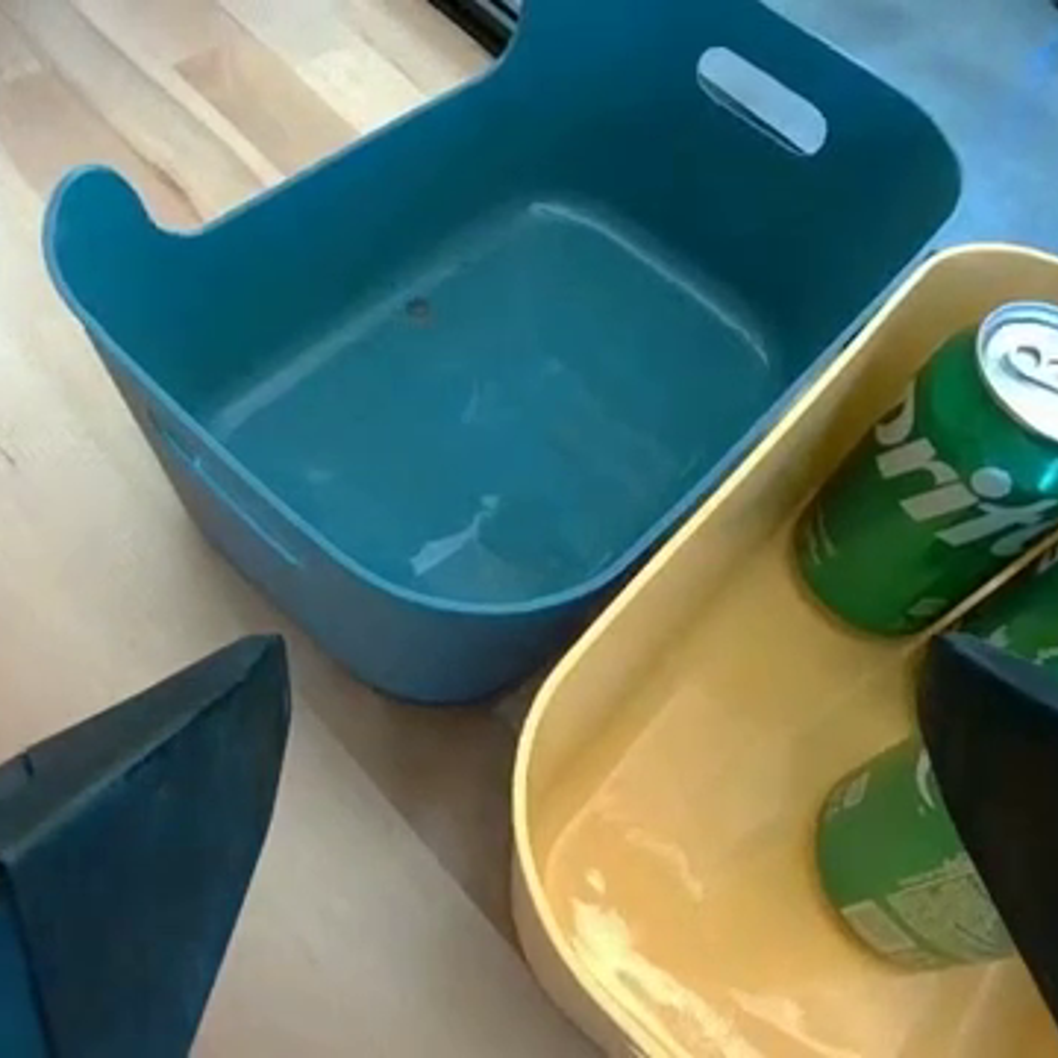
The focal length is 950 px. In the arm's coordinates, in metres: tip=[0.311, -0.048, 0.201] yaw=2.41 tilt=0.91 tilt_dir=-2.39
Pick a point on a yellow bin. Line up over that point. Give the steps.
Yellow bin: pixel (680, 768)
Going straight down, the gripper lands at: (528, 863)
Error right in the image ≈ 0.066 m
Error up in the image ≈ 0.058 m
Image right, in the arm's axes = (cos(yaw), sin(yaw)) = (cos(2.41), sin(2.41)) = (-0.744, 0.668)
Image up, in the arm's axes = (-sin(yaw), cos(yaw)) = (-0.668, -0.744)
Move = error right × image right + error up × image up = 0.066 × (-0.744, 0.668) + 0.058 × (-0.668, -0.744) = (-0.088, 0.001) m
New position = tip + move = (0.311, -0.048) + (-0.088, 0.001) = (0.223, -0.047) m
Distance to move = √((-0.088)² + 0.001²) = 0.088 m
Lined up to begin with (within 0.02 m)? 0.088 ≥ 0.02, so no
